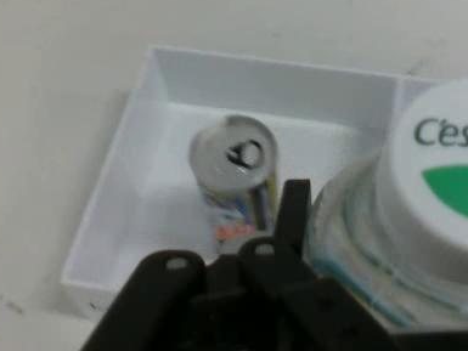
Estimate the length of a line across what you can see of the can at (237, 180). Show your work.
Real size ≈ 4.6 cm
Edges: (202, 192), (275, 169)
Size in the image = √((275 - 202)² + (192 - 169)²) = 77 px
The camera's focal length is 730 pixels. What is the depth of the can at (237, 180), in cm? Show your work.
Depth = focal length × real size / size in the image = 730 × 4.6 / 77 = 43.6 cm
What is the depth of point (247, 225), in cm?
47.7
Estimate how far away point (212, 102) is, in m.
0.59
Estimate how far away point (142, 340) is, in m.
0.12
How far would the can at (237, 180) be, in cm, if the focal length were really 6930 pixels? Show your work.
Depth = focal length × real size / size in the image = 6930 × 4.6 / 77 = 414.0 cm
